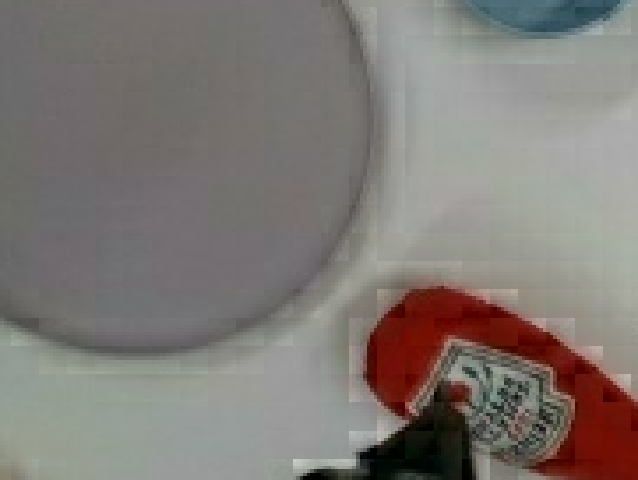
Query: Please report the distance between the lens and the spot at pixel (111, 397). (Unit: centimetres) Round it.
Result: Roughly 56 centimetres.
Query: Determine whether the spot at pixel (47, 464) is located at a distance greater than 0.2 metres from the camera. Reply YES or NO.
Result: YES
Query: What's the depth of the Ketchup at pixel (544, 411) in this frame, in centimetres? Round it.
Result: It's 51 centimetres away.
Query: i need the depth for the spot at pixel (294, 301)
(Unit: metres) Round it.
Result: Roughly 0.55 metres from the viewpoint.
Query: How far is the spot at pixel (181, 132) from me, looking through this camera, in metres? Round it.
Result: I'd estimate 0.55 metres.
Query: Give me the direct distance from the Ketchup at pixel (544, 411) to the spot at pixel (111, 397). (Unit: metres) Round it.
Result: Around 0.22 metres.
